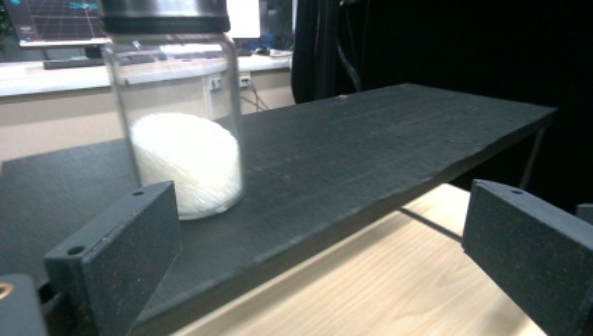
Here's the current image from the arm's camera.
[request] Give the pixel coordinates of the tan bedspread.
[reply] The camera can't see the tan bedspread from here.
